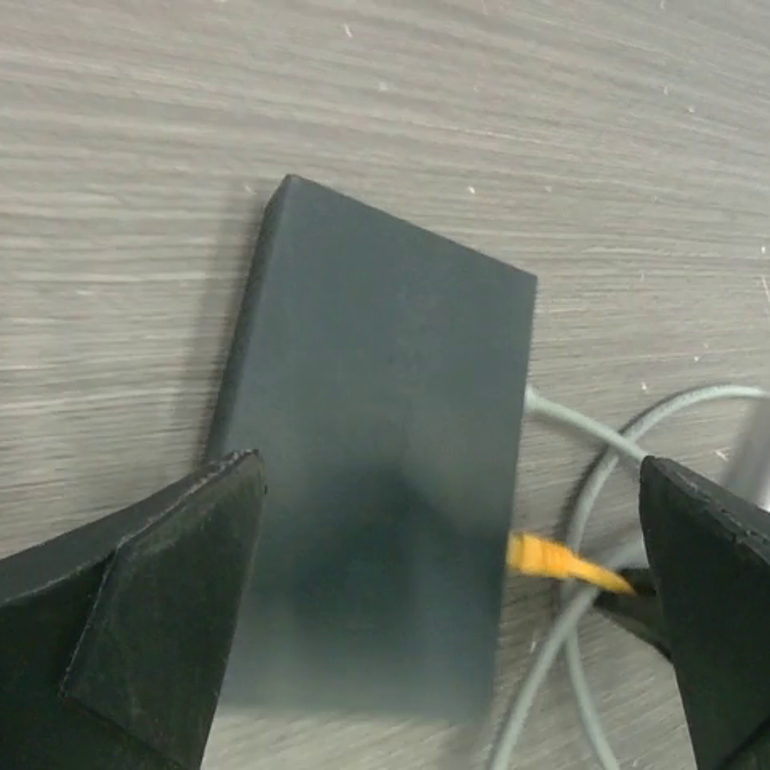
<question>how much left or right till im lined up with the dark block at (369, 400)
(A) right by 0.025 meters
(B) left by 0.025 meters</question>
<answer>B</answer>
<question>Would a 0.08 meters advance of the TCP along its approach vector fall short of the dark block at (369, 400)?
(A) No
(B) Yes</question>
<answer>A</answer>
